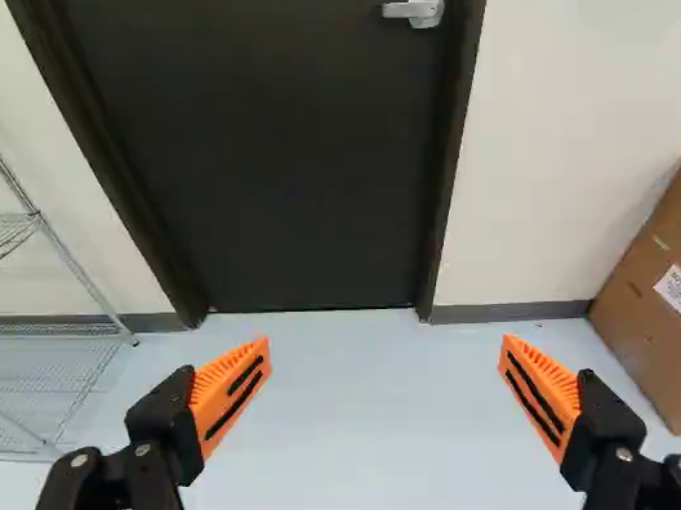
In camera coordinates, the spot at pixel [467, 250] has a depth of 102 cm.
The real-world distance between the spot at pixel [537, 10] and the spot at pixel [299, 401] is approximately 118 cm.
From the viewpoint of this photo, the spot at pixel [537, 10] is 63 cm away.
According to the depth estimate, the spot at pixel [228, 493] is 78 cm from the camera.
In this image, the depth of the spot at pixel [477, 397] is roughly 91 cm.
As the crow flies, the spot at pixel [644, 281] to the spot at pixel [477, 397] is 65 cm.
